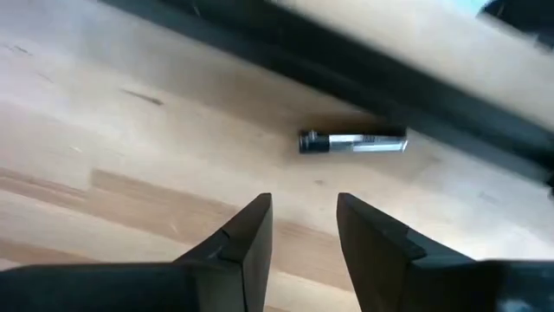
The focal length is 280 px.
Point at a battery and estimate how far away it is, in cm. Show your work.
Pixel: (316, 142)
Edge pixels: (299, 142), (407, 142)
Size in pixels = 407 - 299 = 108 px
Actual size ≈ 4.6 cm
Depth = focal length · actual size / size in pixels = 280 · 4.6 / 108 = 11.9 cm
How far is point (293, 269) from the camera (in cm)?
14.8
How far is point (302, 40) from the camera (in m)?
0.096
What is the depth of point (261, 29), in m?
0.095
